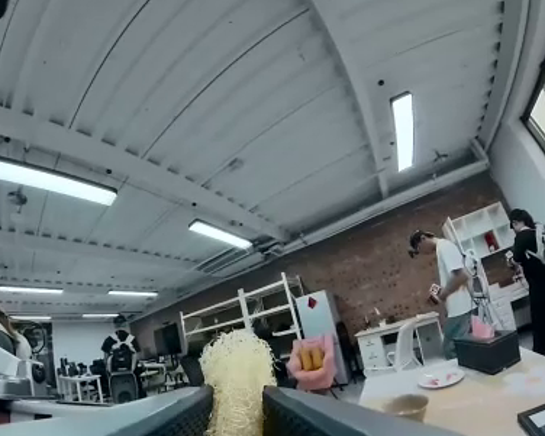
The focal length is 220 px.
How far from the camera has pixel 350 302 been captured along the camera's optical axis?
361.9 centimetres

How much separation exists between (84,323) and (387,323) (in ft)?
21.669

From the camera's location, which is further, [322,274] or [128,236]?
[322,274]

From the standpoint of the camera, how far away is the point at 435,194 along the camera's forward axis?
138.13 inches

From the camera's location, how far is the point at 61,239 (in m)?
2.420

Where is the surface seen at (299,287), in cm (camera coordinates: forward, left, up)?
(413.1, -54.9, -133.3)

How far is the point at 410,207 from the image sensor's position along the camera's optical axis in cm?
366.8

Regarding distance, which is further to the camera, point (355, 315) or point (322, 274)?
point (322, 274)

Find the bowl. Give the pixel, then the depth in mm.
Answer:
(403,406), 385 mm

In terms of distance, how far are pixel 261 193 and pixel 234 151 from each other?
0.907 metres

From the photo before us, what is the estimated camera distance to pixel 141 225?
290.8 centimetres

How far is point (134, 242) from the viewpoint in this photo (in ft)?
10.507

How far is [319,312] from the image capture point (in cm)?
324.4

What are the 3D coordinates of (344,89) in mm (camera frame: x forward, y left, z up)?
(2052, -686, 1240)

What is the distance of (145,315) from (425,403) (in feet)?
19.218

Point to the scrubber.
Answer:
[236,372]

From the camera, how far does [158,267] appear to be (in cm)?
410.7

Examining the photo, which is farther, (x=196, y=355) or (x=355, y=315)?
(x=355, y=315)

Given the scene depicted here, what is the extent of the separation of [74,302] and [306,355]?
5.143m
